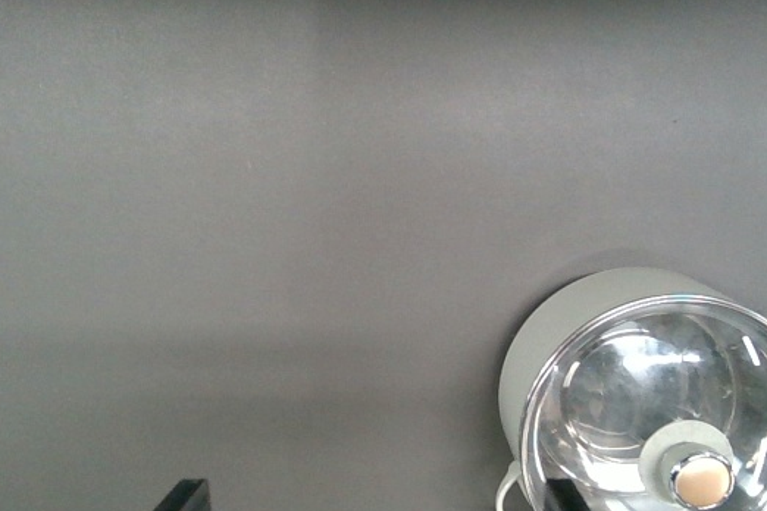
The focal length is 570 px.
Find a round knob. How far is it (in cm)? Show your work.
Pixel: (701, 479)
Opposite edges: (681, 459), (724, 502)
Span in the image = √((724 − 681)² + (502 − 459)²) = 61 px
Physical span ≈ 4.3 cm
Distance = focal length × physical span ÷ span in the image = 570 × 4.3 ÷ 61 = 40.2 cm
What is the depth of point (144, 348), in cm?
58.5
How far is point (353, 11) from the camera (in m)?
0.516
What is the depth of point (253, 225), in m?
0.556
